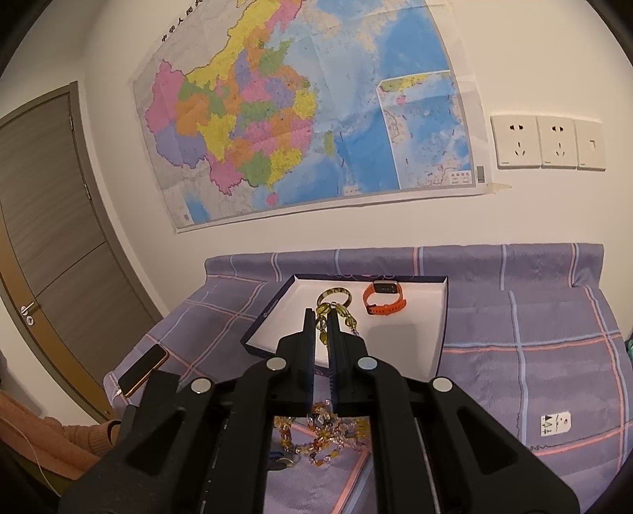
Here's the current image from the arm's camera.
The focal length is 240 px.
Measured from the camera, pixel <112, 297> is 1.077 metres away.
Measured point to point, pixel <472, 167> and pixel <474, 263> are 0.170 metres apart.
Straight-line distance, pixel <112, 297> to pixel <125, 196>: 0.652 metres.
